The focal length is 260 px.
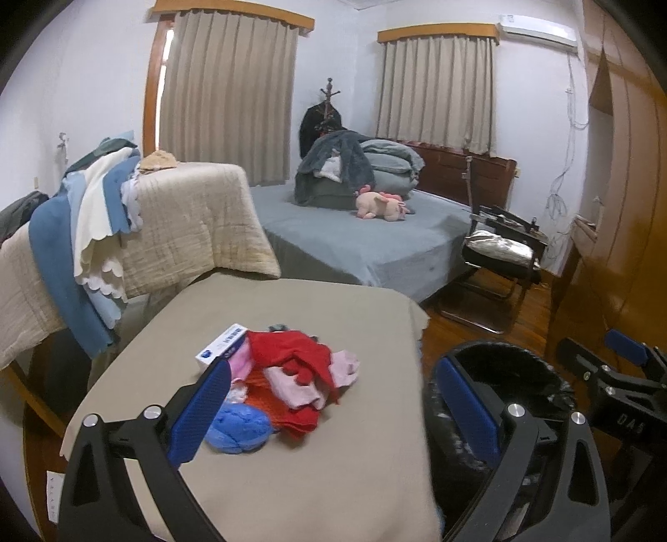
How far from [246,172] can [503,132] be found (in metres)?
2.653

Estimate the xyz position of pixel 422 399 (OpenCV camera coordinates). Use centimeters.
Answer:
(14.6, 18.8, 37.2)

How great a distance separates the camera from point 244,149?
7.456 feet

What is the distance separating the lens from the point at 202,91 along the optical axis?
5.364 feet

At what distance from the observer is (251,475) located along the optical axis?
0.801 feet

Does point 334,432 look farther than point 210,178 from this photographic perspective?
No

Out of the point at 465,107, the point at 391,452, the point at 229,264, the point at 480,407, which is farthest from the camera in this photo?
the point at 465,107

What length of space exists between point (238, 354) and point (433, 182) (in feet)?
8.884

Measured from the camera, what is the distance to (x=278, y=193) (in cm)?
191.7

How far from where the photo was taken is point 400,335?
20.02 inches

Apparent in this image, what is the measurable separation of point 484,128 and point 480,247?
1.634 m

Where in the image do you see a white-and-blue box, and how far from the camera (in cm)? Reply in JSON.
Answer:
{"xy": [223, 346], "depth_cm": 37.2}

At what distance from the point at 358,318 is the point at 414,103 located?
110.09 inches

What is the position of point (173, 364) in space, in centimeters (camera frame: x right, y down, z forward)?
(-29.3, 14.5, 38.3)

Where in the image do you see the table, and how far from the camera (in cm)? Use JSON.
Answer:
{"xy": [334, 478], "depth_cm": 25.3}

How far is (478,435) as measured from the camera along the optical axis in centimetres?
7.1

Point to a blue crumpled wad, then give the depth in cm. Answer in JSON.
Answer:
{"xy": [240, 427], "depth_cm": 25.8}

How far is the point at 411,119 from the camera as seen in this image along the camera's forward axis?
233.4 centimetres

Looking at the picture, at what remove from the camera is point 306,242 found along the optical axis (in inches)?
41.67

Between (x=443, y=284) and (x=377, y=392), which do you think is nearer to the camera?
(x=377, y=392)
